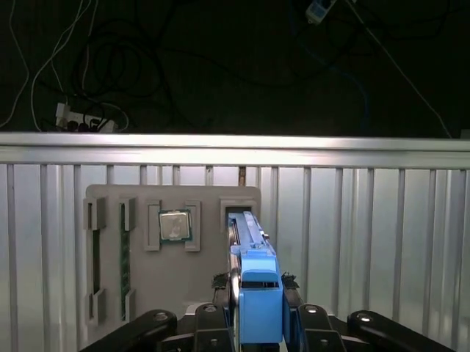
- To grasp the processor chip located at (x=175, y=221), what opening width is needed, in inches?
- Approx. 1.4 inches
